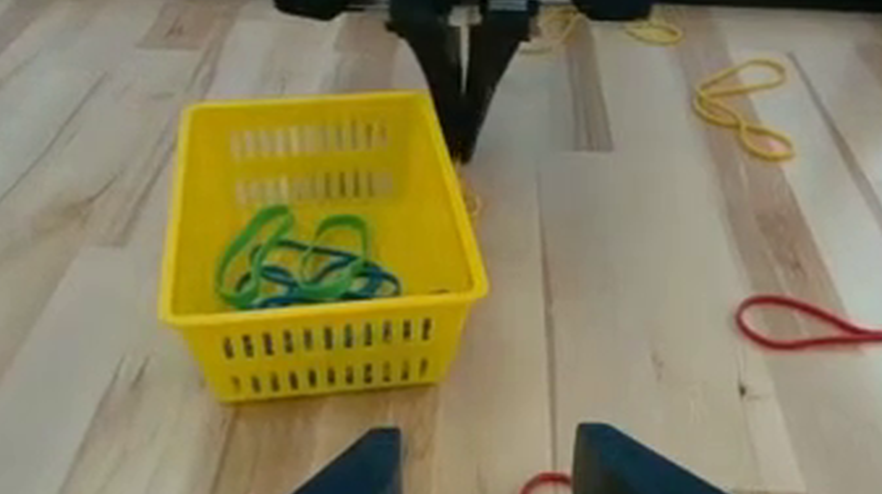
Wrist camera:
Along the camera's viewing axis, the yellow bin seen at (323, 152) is 40.9 cm out.
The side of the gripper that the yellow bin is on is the left.
